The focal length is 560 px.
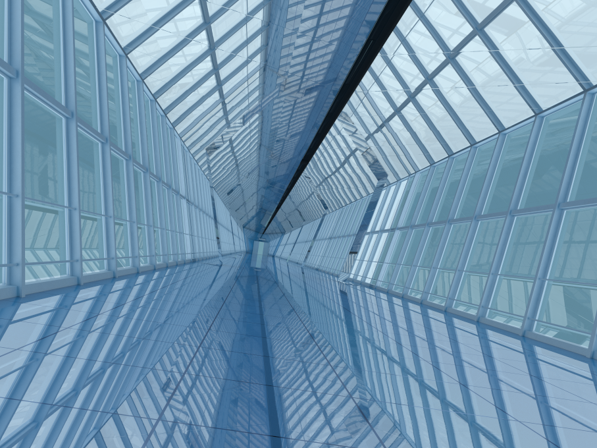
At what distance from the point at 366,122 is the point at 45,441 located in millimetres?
10658

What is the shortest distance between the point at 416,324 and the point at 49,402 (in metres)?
7.38

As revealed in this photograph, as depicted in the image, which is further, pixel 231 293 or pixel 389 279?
pixel 389 279

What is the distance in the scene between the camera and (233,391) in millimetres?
3482

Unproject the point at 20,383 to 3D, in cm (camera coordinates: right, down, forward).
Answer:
(-133, 73, 297)

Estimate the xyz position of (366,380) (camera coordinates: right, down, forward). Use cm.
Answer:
(47, 103, 439)

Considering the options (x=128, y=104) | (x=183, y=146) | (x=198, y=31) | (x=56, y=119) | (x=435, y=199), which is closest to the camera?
(x=198, y=31)

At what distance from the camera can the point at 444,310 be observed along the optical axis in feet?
46.9

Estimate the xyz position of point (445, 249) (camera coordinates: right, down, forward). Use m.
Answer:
(8.04, 1.23, 32.40)

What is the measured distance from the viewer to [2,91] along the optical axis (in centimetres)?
3078

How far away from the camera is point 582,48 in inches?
312

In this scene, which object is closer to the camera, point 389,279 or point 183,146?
point 183,146

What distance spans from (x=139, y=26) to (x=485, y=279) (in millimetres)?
25507

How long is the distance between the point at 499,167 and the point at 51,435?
3505 centimetres

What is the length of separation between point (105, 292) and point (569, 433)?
5.43m

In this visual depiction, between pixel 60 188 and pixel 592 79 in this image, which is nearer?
pixel 592 79

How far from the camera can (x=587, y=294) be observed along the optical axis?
33.8 meters

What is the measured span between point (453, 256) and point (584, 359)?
24312 millimetres

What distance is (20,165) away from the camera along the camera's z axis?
5.89 meters

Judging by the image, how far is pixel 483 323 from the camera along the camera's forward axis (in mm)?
12073

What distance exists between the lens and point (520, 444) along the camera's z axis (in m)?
3.33

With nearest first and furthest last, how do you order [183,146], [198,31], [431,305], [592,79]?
1. [198,31]
2. [592,79]
3. [431,305]
4. [183,146]

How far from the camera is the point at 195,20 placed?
8.42m
